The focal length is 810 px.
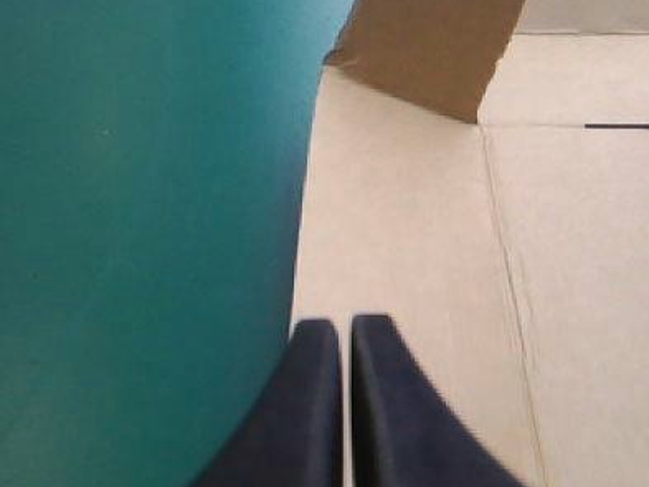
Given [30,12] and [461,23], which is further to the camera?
[30,12]

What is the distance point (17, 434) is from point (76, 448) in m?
0.025

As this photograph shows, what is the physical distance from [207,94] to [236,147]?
5.8 cm

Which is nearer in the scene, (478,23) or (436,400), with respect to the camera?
(436,400)

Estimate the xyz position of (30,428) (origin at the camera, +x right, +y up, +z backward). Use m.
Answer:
(-0.115, -0.071, -0.332)

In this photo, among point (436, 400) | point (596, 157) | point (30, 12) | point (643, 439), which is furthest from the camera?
point (30, 12)

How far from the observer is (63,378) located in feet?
1.141

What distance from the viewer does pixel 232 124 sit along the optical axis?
0.474 m

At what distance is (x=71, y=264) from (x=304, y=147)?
141 millimetres

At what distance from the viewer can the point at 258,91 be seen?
1.632 feet

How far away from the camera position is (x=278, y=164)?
44.8 cm

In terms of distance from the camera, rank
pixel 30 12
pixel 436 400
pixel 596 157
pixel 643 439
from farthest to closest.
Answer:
pixel 30 12 → pixel 596 157 → pixel 643 439 → pixel 436 400

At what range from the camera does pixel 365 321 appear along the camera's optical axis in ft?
0.384

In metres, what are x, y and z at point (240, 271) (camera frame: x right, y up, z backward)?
(-0.040, -0.013, -0.390)

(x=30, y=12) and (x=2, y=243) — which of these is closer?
(x=2, y=243)

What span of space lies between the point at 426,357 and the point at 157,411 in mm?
114

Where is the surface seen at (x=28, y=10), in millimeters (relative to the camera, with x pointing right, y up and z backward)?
(-210, 166, -573)

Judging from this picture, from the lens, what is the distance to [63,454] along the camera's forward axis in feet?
1.062

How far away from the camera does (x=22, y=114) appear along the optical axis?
482 millimetres

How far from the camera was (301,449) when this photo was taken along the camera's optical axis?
84mm

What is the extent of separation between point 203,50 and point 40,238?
187 millimetres

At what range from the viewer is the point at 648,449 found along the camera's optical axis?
0.271m

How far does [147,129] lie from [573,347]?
0.277m
